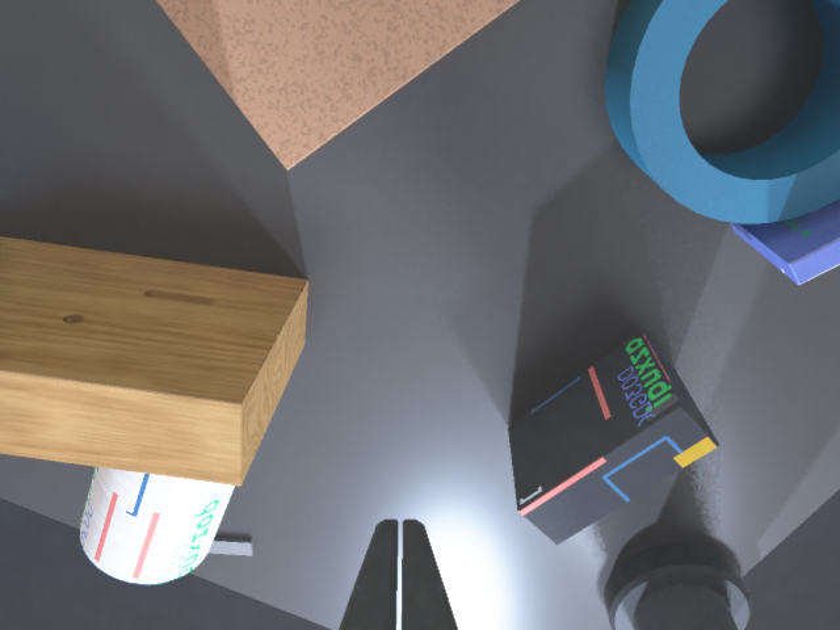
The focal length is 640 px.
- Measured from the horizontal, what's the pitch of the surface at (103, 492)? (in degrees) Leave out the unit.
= 40
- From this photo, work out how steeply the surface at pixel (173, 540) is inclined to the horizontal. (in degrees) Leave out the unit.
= 32
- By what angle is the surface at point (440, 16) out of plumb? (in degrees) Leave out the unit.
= 90
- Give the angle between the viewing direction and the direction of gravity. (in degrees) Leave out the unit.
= 26
